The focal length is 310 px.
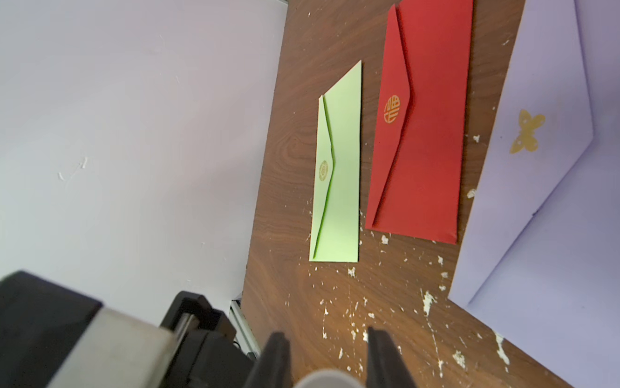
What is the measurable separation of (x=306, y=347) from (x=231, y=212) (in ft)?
1.38

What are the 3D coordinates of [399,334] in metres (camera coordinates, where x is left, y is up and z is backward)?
(-0.080, -0.116, -0.283)

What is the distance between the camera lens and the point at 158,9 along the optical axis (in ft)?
2.23

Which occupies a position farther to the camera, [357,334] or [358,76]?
[358,76]

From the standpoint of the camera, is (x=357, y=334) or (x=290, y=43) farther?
(x=290, y=43)

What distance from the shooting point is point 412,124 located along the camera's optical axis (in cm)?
30.8

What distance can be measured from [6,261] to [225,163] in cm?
44.6

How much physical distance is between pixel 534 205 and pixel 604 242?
0.04m

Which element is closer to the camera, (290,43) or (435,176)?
(435,176)

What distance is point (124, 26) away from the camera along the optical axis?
25.84 inches

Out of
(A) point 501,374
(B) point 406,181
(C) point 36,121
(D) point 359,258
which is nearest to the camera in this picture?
(A) point 501,374

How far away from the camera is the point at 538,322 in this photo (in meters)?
0.18

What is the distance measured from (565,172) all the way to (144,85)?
0.75 metres

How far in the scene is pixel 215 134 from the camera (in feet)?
2.45

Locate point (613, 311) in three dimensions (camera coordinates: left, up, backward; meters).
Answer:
(-0.149, -0.053, -0.151)

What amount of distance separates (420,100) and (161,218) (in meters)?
0.62

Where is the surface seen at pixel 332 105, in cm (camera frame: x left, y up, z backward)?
(-3.7, 13.0, -47.5)

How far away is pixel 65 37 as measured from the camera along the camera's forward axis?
616mm

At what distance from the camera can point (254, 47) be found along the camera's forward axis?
768 mm

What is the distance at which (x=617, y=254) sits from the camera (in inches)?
6.01

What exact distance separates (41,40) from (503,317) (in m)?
0.84

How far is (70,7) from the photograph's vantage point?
24.21 inches

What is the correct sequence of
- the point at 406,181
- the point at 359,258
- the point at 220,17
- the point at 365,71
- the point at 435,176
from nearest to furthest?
the point at 435,176, the point at 406,181, the point at 359,258, the point at 365,71, the point at 220,17
